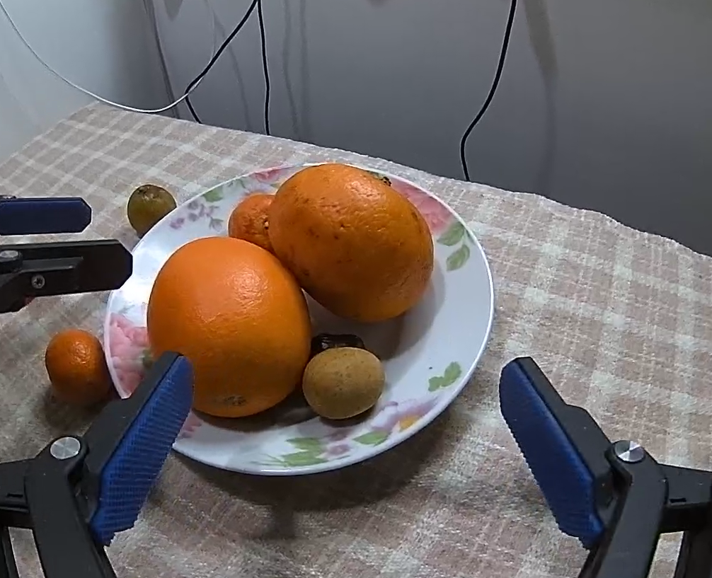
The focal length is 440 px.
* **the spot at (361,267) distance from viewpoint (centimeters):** 15.9
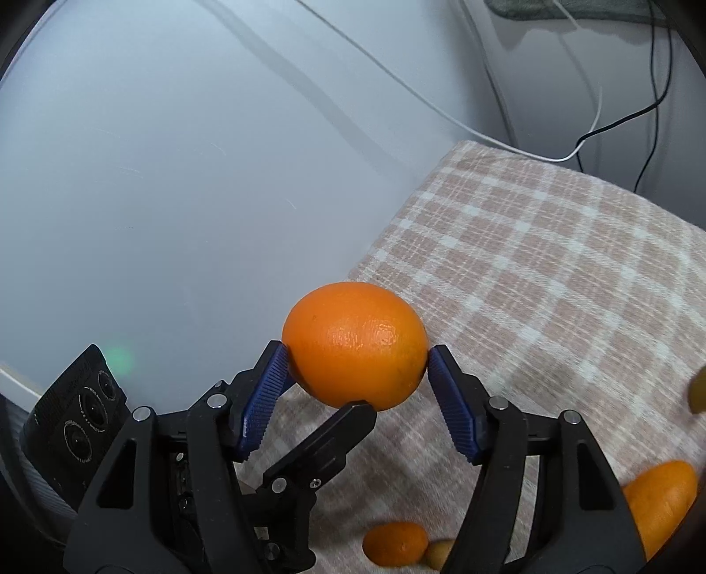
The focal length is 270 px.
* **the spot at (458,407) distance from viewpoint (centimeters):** 7.5
